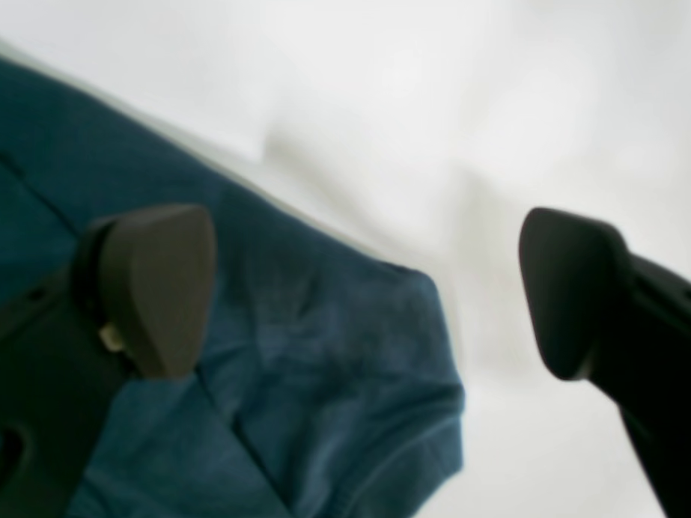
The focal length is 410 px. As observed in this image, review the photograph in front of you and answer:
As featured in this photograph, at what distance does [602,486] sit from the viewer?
16.3cm

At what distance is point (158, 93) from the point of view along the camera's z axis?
169 millimetres

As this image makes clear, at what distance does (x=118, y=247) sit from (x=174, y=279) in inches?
0.56

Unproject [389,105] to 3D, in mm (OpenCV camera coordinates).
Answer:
(17, -57, 153)

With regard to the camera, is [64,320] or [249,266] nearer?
[64,320]

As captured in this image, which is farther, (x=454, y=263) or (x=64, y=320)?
(x=454, y=263)

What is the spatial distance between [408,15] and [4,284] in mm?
160

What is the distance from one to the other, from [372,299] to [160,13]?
14.0 cm

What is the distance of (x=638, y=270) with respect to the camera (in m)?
0.06

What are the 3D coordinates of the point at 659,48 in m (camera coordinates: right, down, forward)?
(0.106, -0.071, 0.132)

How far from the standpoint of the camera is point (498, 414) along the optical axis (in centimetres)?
16.6

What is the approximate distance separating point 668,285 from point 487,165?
0.10m

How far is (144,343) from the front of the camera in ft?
0.24

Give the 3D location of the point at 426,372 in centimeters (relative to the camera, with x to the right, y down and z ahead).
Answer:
(2.7, 3.8, 13.6)

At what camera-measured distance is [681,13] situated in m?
0.13

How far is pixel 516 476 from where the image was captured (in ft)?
0.56

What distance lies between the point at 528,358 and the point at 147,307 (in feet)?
0.47

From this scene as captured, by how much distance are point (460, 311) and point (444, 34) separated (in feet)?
0.34

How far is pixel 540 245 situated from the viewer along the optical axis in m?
0.09

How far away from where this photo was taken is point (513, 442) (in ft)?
0.55

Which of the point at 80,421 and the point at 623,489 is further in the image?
the point at 623,489
